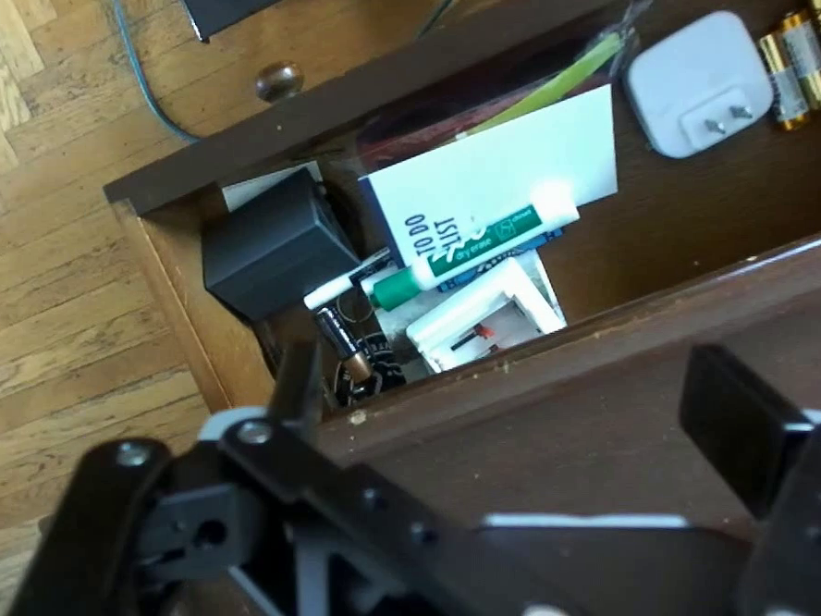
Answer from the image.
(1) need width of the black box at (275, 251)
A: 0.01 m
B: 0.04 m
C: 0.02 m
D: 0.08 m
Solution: D
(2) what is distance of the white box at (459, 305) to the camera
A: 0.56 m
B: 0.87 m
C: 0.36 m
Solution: C
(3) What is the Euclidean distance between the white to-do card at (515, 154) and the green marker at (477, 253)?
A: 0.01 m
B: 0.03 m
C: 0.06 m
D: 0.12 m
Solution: C
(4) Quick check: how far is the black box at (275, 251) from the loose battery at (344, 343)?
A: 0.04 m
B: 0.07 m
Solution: B
